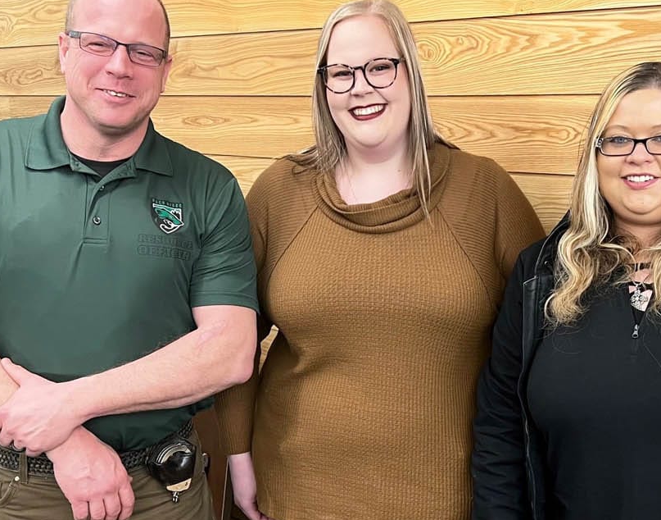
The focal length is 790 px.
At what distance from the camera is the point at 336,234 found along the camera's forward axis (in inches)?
53.5

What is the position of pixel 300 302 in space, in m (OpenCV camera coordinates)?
(-0.05, 0.07, 1.35)

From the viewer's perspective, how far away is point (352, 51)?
4.32ft

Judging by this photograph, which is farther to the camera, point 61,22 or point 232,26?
point 61,22

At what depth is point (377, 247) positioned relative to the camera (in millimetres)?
1325

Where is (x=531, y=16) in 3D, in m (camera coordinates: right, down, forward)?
(0.40, -0.48, 1.57)

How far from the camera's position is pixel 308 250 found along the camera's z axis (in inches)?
54.3

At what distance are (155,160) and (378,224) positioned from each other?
41 cm

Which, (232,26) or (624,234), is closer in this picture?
(624,234)

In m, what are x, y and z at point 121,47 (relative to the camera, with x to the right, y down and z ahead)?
(-0.33, -0.34, 1.33)

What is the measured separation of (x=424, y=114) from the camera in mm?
1368

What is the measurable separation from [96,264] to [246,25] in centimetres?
97

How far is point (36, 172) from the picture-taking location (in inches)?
53.2

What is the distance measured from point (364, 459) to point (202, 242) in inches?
18.5

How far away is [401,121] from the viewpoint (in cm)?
134

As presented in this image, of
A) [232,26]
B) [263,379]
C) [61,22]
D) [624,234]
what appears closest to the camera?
[624,234]

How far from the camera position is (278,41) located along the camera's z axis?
201 cm

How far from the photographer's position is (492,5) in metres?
1.62

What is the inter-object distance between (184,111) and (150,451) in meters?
1.14

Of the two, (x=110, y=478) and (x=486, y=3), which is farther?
(x=486, y=3)

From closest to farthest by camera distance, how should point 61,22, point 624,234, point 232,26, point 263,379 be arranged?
point 624,234 < point 263,379 < point 232,26 < point 61,22

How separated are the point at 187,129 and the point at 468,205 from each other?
116 cm

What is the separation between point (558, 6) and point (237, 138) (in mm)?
944
